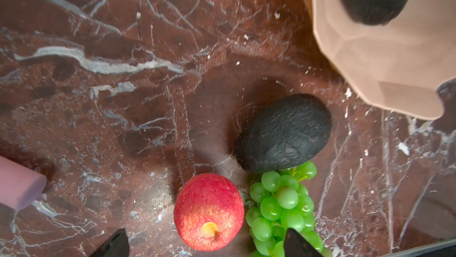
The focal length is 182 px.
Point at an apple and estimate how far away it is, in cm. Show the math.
Position in the image: (208, 210)
Edge pixels: (180, 190), (236, 234)
Size in pixels = sqrt((236 - 180)**2 + (234 - 190)**2) = 71 px
Real size ~ 5.5 cm
Depth = focal length * real size / size in pixels = 182 * 5.5 / 71 = 14.1 cm
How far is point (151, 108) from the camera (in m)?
0.166
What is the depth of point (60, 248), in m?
0.157
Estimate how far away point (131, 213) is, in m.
0.170
